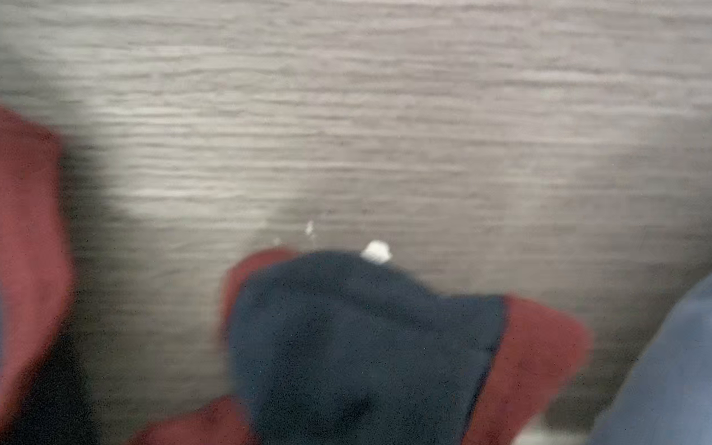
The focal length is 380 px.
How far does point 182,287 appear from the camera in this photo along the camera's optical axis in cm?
10.5

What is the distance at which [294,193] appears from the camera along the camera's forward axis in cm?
10.4

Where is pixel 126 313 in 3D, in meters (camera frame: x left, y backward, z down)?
(0.062, -0.106, 0.024)

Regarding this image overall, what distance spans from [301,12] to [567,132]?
0.077m

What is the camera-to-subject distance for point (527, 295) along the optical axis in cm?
10.1

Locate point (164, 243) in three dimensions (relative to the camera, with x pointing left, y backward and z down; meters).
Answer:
(0.051, -0.105, 0.006)

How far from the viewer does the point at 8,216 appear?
8.4 cm

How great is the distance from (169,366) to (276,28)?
0.298 feet

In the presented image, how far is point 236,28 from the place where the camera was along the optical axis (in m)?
0.104

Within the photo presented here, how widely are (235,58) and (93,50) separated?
3.7 cm

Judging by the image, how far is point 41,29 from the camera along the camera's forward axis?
0.106m

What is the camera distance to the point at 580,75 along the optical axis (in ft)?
0.329

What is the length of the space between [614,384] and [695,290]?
0.111 ft

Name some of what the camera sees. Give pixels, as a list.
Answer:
- red-trimmed strap (359, 353)

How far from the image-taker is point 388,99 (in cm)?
10.3
